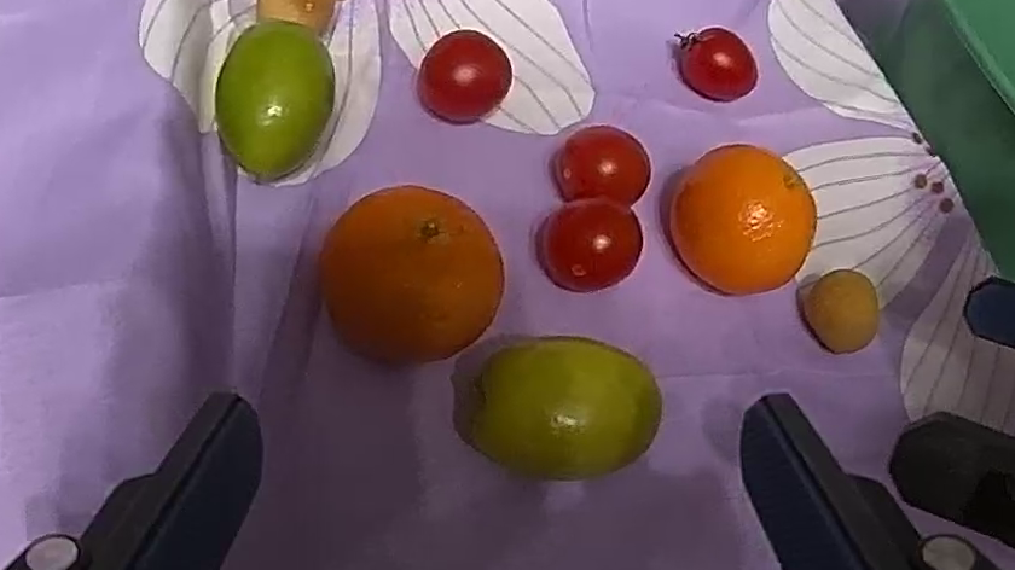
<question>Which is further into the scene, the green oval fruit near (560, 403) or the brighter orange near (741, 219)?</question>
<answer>The brighter orange.</answer>
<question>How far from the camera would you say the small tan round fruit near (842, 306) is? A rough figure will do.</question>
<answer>Its depth is about 223 mm.</answer>
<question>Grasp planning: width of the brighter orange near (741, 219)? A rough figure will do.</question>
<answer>Probably around 44 mm.</answer>
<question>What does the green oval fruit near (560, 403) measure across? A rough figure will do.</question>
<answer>Just about 32 mm.</answer>
